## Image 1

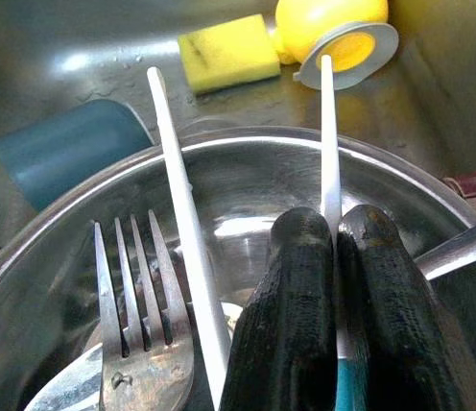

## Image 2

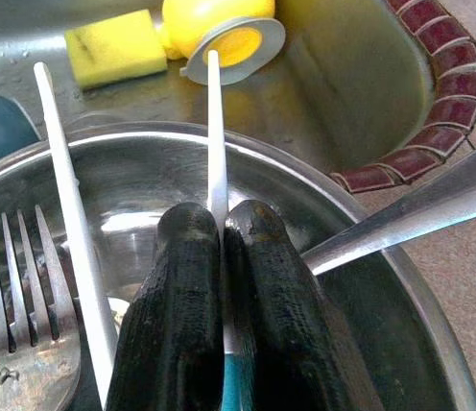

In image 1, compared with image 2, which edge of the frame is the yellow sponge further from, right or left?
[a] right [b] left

b

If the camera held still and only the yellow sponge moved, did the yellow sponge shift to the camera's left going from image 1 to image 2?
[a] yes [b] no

a

